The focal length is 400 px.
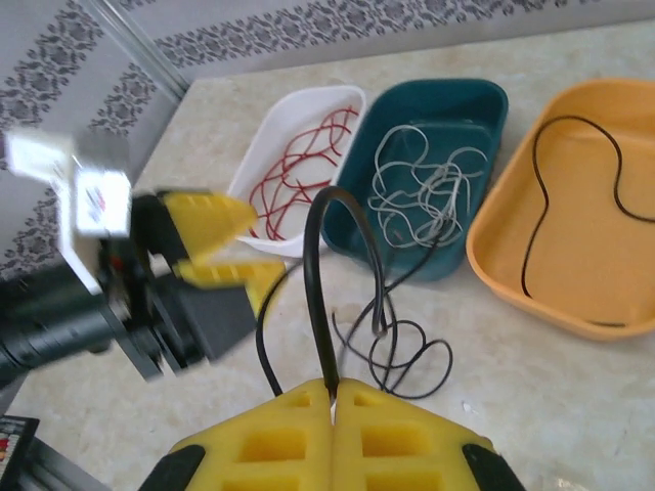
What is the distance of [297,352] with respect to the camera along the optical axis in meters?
0.467

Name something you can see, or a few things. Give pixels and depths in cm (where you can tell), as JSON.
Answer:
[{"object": "red cable", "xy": [300, 158]}, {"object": "white bin", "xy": [343, 100], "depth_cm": 55.9}, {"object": "black cable", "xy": [309, 276]}]

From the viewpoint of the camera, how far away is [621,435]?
1.038 ft

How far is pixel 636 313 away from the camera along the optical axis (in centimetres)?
34.5

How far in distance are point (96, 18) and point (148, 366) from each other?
0.764 meters

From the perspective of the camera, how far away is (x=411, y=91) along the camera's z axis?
19.61 inches

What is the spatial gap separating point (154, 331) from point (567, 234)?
0.384 meters

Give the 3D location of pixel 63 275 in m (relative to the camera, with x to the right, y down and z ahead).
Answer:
(-0.149, 0.015, 0.225)

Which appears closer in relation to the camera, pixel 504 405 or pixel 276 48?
pixel 504 405

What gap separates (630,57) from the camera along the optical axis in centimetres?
46.0

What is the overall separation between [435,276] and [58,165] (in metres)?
0.334

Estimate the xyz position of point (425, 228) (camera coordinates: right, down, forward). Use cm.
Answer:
(11.3, -2.5, 46.6)

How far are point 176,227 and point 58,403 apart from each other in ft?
1.622

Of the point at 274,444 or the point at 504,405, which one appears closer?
the point at 274,444

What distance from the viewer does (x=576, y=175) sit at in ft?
1.381

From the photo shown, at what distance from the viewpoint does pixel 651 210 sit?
0.375 m

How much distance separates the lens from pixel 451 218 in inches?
17.88

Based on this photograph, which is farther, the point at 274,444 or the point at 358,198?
the point at 358,198
